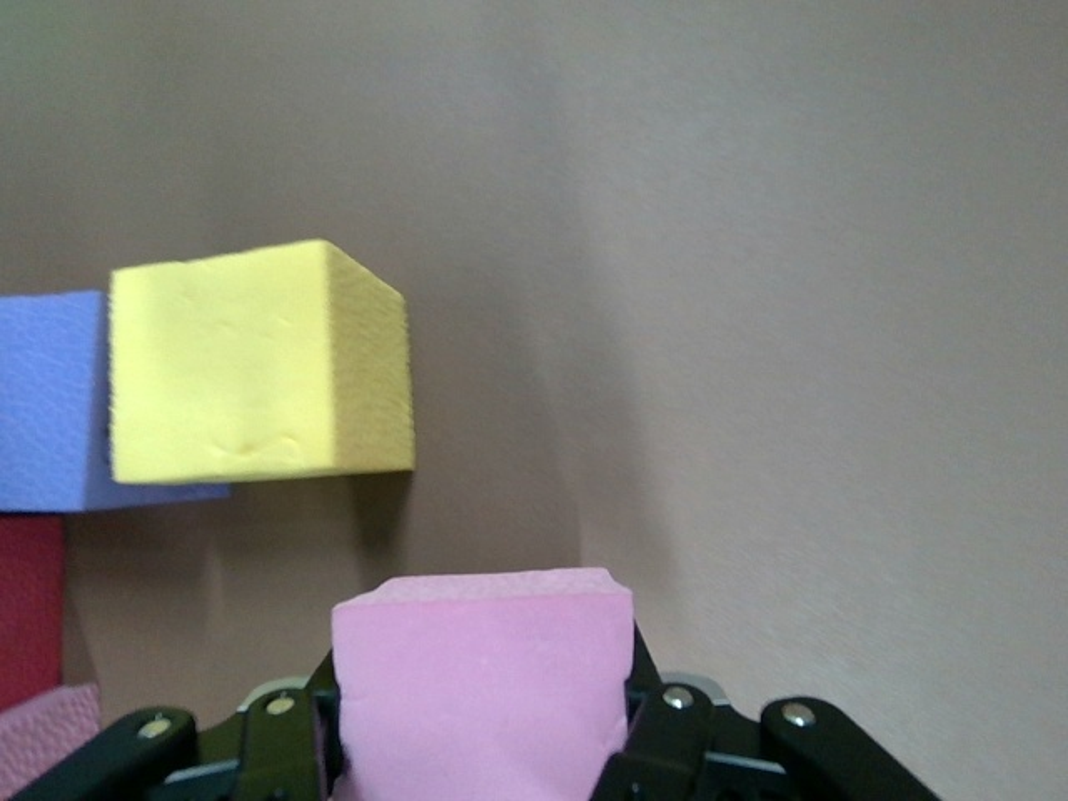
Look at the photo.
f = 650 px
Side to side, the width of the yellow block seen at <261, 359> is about 8.5 centimeters.
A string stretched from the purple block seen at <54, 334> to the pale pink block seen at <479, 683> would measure 15.1 centimeters.
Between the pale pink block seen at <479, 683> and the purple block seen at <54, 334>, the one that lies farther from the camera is the purple block.
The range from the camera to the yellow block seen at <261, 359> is 16.8 centimeters.
